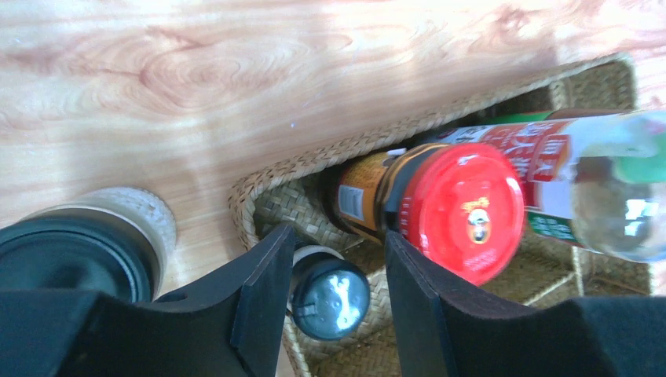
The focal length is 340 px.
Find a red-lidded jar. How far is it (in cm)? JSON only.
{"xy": [440, 194], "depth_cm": 13.9}
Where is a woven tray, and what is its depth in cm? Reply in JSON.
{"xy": [554, 271], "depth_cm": 30.1}
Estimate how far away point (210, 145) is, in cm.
23.3
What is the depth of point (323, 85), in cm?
25.7
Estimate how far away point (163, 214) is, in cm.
20.4
